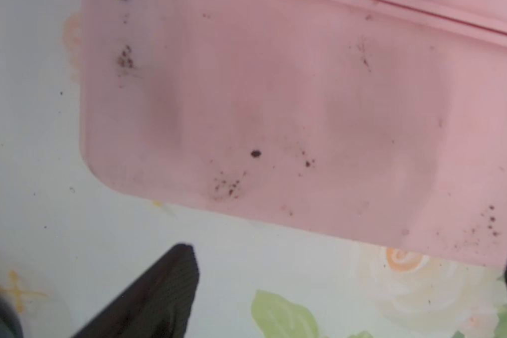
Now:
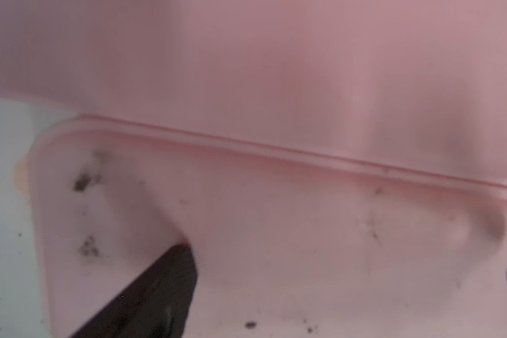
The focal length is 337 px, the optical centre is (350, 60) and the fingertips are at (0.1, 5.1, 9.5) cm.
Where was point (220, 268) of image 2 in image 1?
[231, 85]
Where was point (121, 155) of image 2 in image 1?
out of view
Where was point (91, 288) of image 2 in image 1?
[123, 102]
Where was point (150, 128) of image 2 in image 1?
out of view
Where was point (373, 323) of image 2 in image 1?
[365, 160]
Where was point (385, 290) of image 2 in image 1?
[375, 123]
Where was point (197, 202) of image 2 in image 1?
[217, 17]
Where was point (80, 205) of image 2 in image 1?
[123, 13]
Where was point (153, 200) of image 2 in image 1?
[180, 11]
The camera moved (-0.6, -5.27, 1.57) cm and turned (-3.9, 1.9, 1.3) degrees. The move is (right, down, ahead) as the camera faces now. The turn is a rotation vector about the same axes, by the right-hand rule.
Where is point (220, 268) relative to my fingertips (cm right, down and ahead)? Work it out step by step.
In image 1: (231, 85)
Lens distortion: small
Corrected for the turn = (231, 85) rotated by (3.9, -1.9, -1.3) degrees = (219, 65)
Shift in y = 65 - 268 = -203 px
Pixels from centre = 65 - 60 = 5 px
Depth = (focal length · move down - pixels from centre · move ahead) / shift = (337 · (-5.27) - 5 · 1.57) / (-203) = (-1775.99 - 7.85) / (-203) = -1783.84 / (-203) = 8.8 cm
Right of the camera ≈ -3.4 cm
Down from the camera ≈ 5.1 cm
From the fingertips = (right, down, depth) - fingertips = (-3.4, 5.1, 8.8) - (0.1, 5.1, 9.5) = (-3.5, 0.0, -0.7) cm
Between the fingers? maybe
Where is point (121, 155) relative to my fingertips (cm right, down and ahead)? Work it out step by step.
In image 1: out of view, so can't triangulate
Estimated depth ≈ 8.0 cm
Right of the camera ≈ -5.4 cm
Down from the camera ≈ 2.1 cm
From the fingertips = (right, down, depth) - fingertips = (-5.4, 2.1, 8.0) - (0.1, 5.1, 9.5) = (-5.5, -3.0, -1.5) cm
Between the fingers? no
